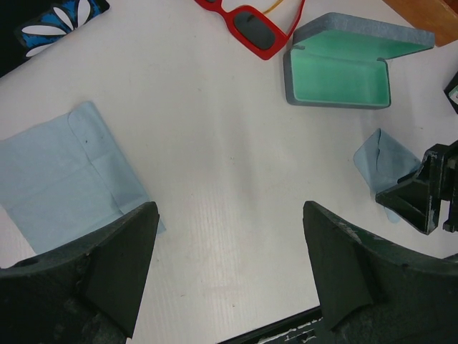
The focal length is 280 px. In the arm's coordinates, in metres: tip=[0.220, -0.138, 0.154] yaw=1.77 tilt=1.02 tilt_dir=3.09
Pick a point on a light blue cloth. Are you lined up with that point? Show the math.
Light blue cloth: pixel (69, 180)
Going straight down, the gripper lands at: (177, 203)
Gap right in the picture ≈ -0.097 m
Gap up in the picture ≈ 0.022 m
Picture right, in the arm's axes = (cos(yaw), sin(yaw)) = (cos(1.77), sin(1.77)) = (-0.198, 0.980)
Picture up, in the arm's axes = (-sin(yaw), cos(yaw)) = (-0.980, -0.198)
Move = gap right · picture right + gap up · picture up = -0.097 · (-0.198, 0.980) + 0.022 · (-0.980, -0.198) = (-0.002, -0.099) m
Target = tip + move = (0.220, -0.138) + (-0.002, -0.099) = (0.218, -0.237) m
Length of the move = √((-0.002)² + (-0.099)²) = 0.099 m
Lined up (within 0.02 m)? 0.099 ≥ 0.02, so no
